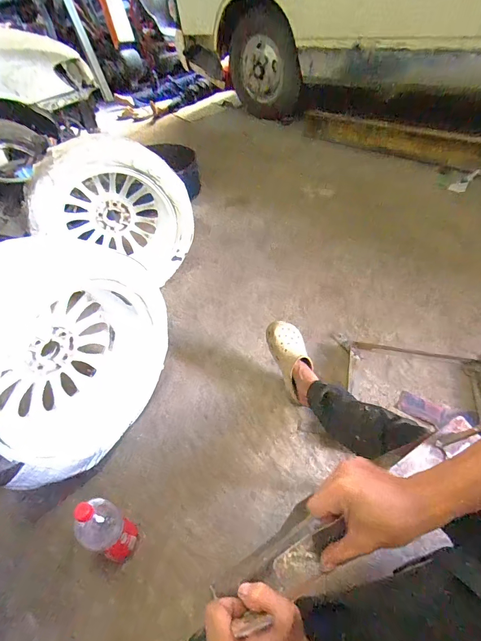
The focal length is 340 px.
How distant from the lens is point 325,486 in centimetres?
33.3

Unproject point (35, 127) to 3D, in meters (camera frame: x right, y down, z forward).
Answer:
(-1.293, -1.221, 2.174)

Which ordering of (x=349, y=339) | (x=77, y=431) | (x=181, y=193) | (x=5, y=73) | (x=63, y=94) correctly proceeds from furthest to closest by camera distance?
1. (x=63, y=94)
2. (x=5, y=73)
3. (x=181, y=193)
4. (x=349, y=339)
5. (x=77, y=431)

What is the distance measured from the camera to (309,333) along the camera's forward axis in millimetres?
1297

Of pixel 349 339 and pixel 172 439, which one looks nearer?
pixel 172 439

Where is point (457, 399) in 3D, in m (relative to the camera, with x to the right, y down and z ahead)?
(0.651, 0.236, 1.032)

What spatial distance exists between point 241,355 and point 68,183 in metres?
0.920

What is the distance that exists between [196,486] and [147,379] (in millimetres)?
366

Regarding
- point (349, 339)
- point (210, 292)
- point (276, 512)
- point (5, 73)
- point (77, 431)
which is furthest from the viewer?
point (5, 73)

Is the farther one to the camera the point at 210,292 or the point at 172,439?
the point at 210,292

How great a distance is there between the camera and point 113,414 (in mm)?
1047

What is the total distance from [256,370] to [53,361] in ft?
2.028

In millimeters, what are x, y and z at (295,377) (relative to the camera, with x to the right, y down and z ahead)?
(166, 173, 1036)

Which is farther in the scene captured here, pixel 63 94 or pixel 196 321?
pixel 63 94

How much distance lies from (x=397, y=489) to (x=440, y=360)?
970mm

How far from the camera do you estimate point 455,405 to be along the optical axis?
1022mm

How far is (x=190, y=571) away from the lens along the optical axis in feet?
2.570

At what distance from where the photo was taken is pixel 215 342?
1274 mm

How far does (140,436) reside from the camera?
3.455ft

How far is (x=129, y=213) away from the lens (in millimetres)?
1527

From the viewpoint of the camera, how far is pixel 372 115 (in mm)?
2200

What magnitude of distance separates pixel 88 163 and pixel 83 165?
17 mm

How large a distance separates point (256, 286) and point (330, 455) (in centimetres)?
77.0
